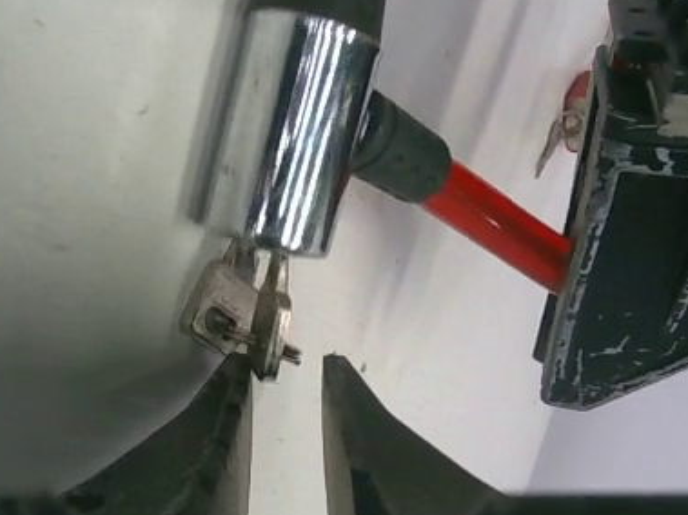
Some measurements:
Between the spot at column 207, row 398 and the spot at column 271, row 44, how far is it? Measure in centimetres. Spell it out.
Six centimetres.
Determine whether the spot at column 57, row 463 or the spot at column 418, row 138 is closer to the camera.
The spot at column 57, row 463.
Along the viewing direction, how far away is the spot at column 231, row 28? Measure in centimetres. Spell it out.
Thirteen centimetres.
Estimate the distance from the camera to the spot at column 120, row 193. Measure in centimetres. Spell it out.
Eleven centimetres.
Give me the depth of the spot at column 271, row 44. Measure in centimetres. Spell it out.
Twelve centimetres.
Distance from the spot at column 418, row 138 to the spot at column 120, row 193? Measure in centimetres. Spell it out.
Six centimetres.
